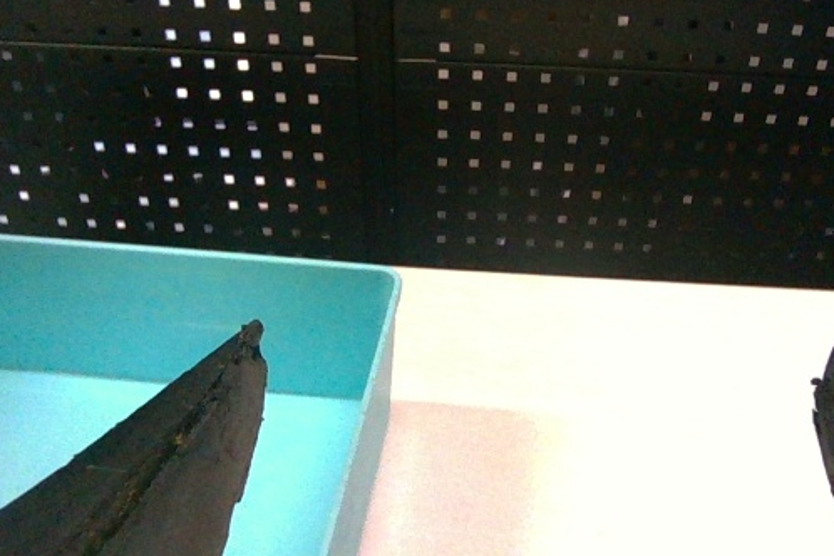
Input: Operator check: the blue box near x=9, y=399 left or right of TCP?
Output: left
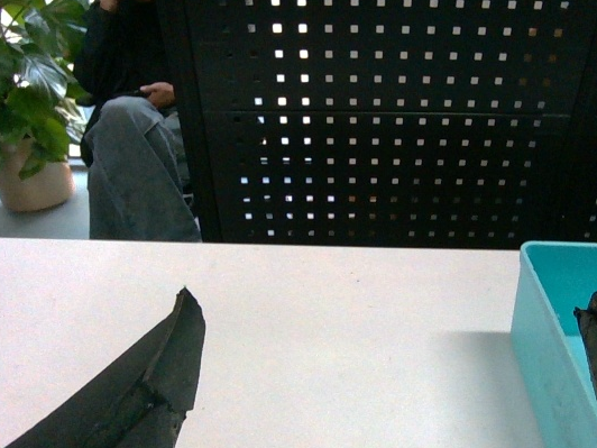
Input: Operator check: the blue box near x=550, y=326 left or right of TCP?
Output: right
